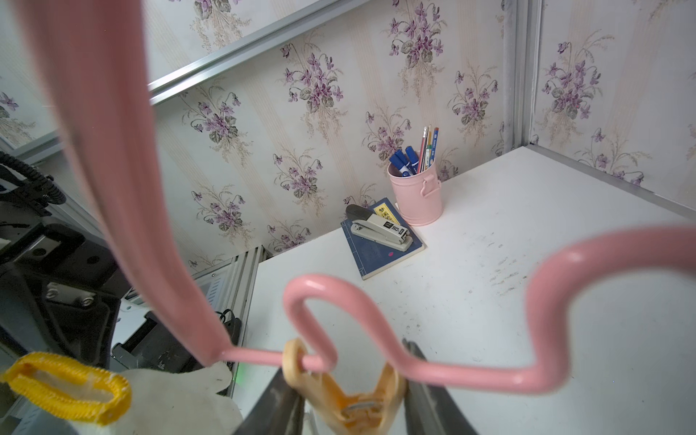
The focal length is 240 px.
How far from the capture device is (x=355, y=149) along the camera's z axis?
593 millimetres

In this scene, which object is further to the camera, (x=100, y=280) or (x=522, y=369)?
(x=100, y=280)

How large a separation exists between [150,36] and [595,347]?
775mm

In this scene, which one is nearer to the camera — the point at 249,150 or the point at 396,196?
the point at 396,196

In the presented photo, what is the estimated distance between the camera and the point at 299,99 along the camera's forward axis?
0.52 m

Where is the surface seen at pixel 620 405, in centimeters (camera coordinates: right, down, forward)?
(25.8, 17.0, 23.3)

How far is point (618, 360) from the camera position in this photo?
257 millimetres

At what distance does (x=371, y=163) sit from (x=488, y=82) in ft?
1.05

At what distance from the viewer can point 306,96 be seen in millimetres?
520

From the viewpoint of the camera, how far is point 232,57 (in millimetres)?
439

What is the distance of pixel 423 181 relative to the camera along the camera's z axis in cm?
45.0

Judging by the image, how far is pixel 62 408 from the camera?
10.1 cm

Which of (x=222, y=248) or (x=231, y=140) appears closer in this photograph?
(x=231, y=140)

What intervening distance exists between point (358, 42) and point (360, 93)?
3.40 inches

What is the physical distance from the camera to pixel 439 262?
42.6 centimetres

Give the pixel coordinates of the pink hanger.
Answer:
[124, 169]

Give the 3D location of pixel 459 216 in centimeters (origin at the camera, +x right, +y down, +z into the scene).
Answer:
(21.9, 0.0, 48.9)

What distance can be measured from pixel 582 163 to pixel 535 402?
0.47 metres

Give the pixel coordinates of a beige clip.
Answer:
(346, 394)
